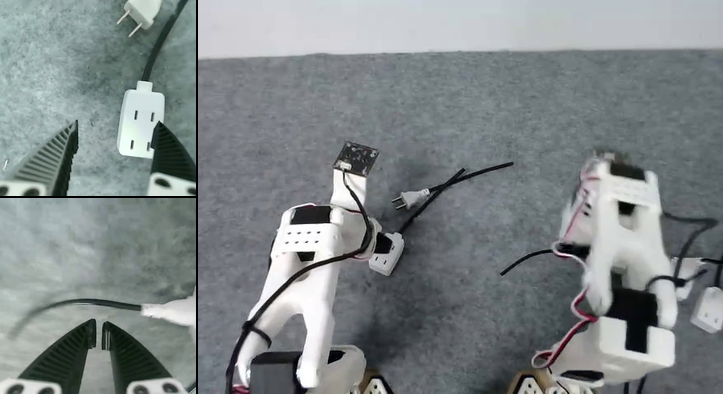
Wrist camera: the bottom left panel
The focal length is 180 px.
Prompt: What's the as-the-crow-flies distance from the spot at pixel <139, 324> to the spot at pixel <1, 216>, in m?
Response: 0.122

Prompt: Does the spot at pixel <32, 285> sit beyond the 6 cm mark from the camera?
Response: yes

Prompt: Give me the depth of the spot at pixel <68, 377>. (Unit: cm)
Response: 8.2

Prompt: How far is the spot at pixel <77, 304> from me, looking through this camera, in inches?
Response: 5.8

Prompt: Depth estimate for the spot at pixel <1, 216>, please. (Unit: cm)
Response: 11.4

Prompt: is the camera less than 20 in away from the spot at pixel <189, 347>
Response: yes

